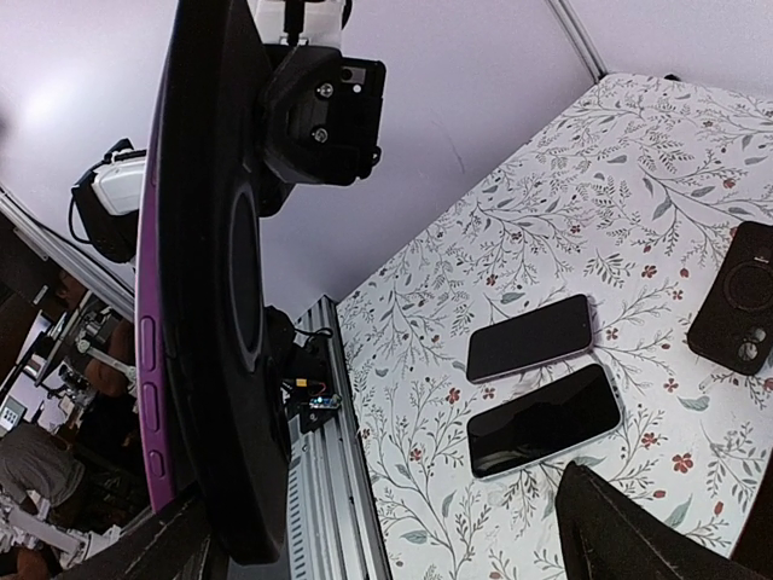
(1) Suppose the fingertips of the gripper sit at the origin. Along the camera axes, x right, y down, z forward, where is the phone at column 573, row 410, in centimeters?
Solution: 16.0, 5.4, 23.1
